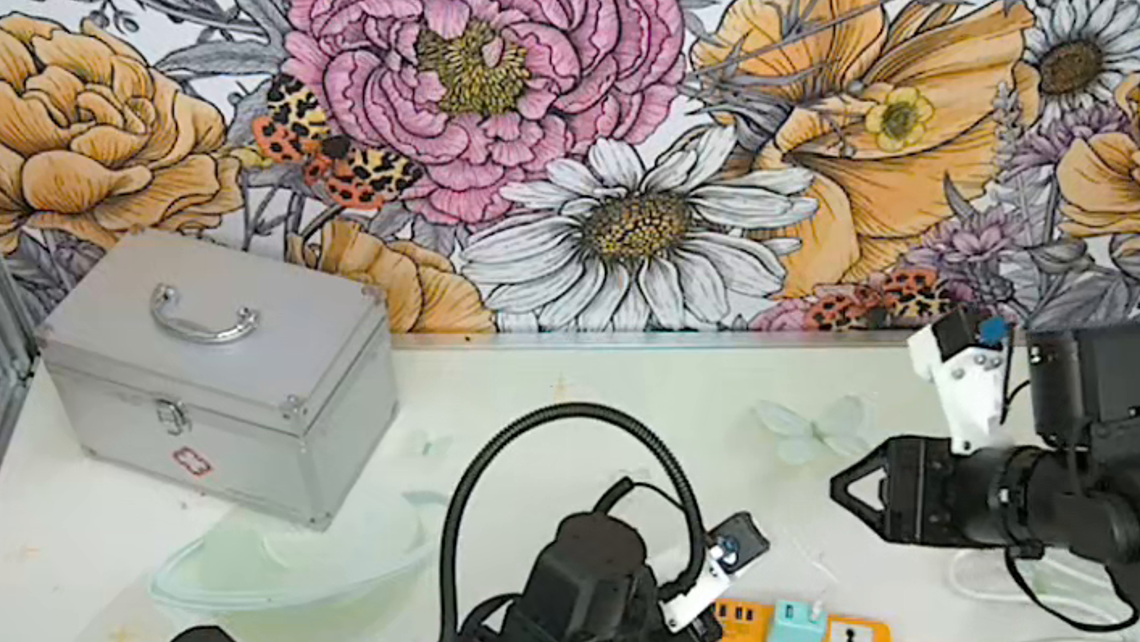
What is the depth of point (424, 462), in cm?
114.7
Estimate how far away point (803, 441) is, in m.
1.183
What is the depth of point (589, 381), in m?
1.250
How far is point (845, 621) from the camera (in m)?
0.999
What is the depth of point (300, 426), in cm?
98.9
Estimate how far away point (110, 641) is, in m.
1.023
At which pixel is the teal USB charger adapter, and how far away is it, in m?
(798, 634), 0.945 m
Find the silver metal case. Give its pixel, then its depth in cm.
(268, 389), 99.3 cm
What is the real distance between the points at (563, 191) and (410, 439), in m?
0.274
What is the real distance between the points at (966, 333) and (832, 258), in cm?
47.7
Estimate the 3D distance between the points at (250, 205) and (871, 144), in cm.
57.4
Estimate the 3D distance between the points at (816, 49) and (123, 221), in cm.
64.7
